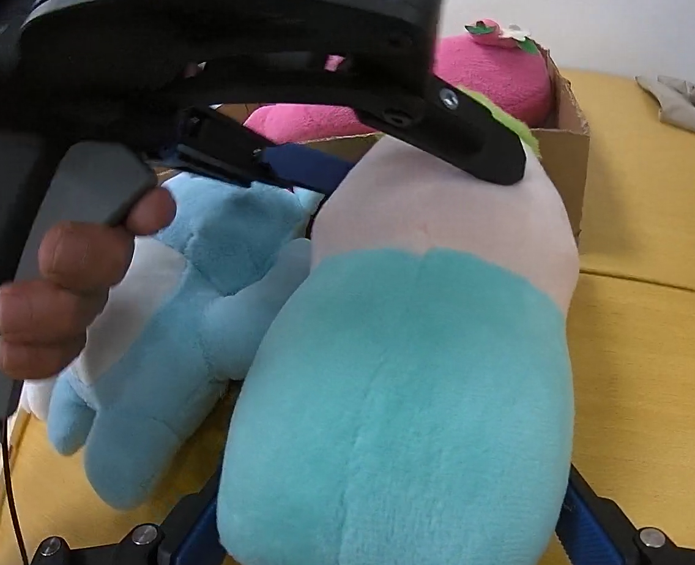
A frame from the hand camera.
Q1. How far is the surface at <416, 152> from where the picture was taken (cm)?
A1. Approx. 11.7 centimetres.

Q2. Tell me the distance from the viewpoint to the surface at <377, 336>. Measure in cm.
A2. Approx. 7.9 centimetres.

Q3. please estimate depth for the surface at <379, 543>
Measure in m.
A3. Approx. 0.057 metres.

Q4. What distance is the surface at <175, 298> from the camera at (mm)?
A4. Approx. 154 millimetres.

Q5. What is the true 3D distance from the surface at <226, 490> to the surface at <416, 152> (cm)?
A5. Approx. 11.1 centimetres.

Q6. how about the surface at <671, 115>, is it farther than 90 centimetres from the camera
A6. No.

